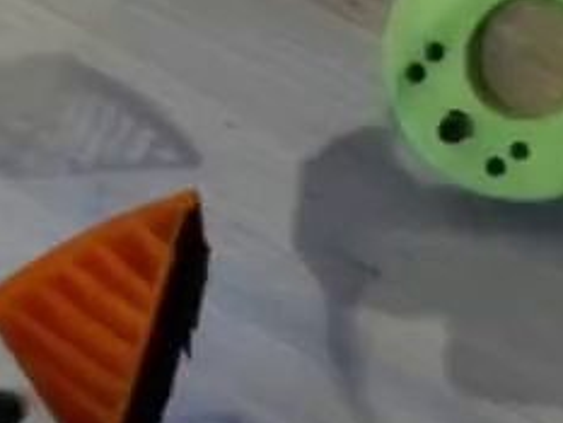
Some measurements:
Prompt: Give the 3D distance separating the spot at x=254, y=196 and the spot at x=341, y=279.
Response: Approximately 42 mm.

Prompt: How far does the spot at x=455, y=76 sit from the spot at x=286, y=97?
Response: Approximately 64 mm.

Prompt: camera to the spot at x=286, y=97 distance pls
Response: Approximately 302 mm.

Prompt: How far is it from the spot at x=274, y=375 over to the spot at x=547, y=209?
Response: Approximately 117 mm.

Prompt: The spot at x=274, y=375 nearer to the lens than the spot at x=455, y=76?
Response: No.

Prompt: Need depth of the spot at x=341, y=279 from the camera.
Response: Approximately 310 mm.

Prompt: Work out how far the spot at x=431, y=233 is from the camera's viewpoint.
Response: Approximately 295 mm.

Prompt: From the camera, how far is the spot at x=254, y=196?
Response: Approximately 314 mm.

